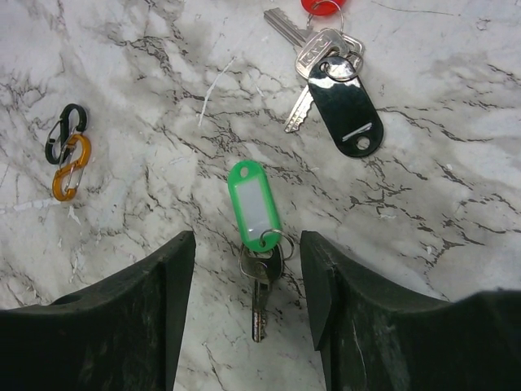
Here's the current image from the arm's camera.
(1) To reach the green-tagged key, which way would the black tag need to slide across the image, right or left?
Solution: left
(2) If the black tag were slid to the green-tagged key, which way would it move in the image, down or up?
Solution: down
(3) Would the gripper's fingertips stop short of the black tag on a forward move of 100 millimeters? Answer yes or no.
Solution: No.
